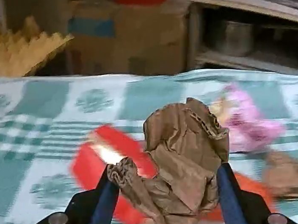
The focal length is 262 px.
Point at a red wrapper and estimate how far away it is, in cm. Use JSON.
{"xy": [93, 164], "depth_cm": 21.4}
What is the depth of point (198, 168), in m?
0.116
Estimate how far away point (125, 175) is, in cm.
11.3
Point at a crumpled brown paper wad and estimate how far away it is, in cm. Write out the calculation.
Location: (182, 164)
Opposite edges: (135, 207), (219, 123)
Size in pixels = sqrt((219 - 135)^2 + (207 - 123)^2) = 119 px
Real size: about 5.8 cm
Distance from the camera = focal length * real size / size in pixels = 262 * 5.8 / 119 = 12.8 cm
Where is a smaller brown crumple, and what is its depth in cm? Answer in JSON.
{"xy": [285, 175], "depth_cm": 20.7}
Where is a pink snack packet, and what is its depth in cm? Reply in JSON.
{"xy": [248, 120], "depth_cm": 25.9}
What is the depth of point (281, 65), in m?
0.815
